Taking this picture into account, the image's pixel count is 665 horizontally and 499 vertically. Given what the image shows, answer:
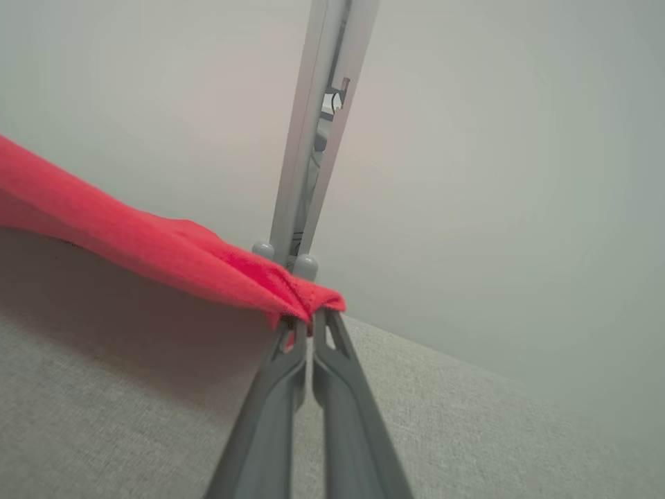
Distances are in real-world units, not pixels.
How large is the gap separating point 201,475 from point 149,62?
0.516m

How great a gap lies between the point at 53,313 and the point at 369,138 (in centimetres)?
38.0

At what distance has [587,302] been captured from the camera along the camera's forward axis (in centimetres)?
45.6

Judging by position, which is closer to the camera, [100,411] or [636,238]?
[100,411]

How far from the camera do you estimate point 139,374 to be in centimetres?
17.2

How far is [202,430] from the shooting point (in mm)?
157

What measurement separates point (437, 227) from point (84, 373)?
42.2 cm

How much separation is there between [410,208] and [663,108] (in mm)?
265

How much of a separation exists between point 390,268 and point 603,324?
0.927 ft

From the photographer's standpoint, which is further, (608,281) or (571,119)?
(608,281)

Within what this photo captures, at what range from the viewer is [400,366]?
0.247m

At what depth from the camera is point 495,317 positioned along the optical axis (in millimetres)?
502

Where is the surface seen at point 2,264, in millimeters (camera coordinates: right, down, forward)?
(-221, 9, 208)

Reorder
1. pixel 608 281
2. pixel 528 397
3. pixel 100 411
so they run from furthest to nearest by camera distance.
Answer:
1. pixel 608 281
2. pixel 528 397
3. pixel 100 411

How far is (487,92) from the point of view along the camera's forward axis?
39.8 centimetres

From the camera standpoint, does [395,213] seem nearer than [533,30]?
No

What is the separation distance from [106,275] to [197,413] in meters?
0.128

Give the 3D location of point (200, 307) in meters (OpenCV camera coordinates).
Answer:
(-0.091, 0.039, 0.228)

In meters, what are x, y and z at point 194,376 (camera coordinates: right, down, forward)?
(-0.077, 0.071, 0.182)

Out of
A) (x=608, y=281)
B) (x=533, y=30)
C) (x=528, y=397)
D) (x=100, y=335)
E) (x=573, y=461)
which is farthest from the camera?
(x=608, y=281)

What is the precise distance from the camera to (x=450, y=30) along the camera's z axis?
38.4 centimetres

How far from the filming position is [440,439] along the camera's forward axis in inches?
7.77

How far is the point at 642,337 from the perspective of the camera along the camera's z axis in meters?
0.453
